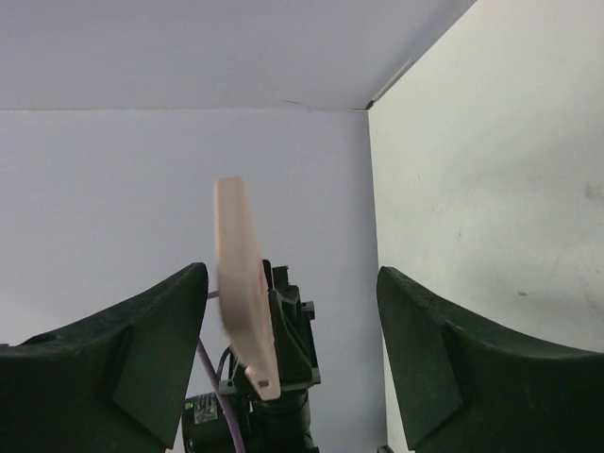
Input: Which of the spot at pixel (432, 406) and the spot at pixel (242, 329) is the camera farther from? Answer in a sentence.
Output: The spot at pixel (242, 329) is the farther one.
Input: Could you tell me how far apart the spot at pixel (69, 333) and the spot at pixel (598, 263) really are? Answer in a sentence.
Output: It comes to 14.9 inches.
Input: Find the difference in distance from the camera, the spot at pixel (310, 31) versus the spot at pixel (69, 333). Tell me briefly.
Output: Roughly 17.9 inches.
